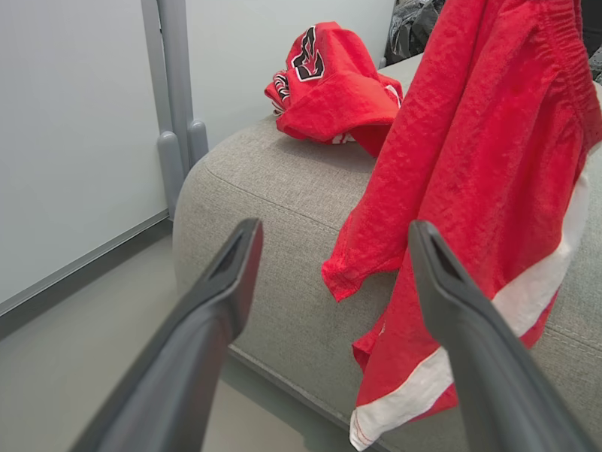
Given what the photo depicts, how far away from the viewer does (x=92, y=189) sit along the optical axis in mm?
598

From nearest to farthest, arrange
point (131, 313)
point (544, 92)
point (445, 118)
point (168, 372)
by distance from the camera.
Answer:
point (168, 372) < point (544, 92) < point (445, 118) < point (131, 313)

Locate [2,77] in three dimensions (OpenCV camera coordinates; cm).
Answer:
(-35.5, -17.6, 43.3)

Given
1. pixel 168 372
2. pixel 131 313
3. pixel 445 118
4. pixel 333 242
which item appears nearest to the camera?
pixel 168 372

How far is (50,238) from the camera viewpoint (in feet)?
1.87

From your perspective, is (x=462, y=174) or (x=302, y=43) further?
(x=302, y=43)

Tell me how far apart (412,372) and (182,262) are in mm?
297

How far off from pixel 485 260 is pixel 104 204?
60.0 centimetres

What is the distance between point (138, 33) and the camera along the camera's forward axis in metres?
0.56

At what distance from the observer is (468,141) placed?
21.1cm

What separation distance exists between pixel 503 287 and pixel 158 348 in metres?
0.24

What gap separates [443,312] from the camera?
0.08 meters

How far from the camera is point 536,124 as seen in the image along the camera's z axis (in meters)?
0.20

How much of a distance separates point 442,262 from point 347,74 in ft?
1.02

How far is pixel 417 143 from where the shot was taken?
0.23 m

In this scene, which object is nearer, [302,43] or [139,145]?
[302,43]

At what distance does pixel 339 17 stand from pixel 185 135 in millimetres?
606

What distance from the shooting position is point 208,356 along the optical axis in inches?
2.87

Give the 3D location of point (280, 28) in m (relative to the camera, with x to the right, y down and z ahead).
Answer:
(-0.045, -0.450, 0.815)

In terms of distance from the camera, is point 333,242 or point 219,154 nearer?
point 333,242

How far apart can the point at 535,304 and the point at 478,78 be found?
0.491ft

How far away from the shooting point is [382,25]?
1.26 metres

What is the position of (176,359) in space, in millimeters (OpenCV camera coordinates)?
(-22, 24, 67)
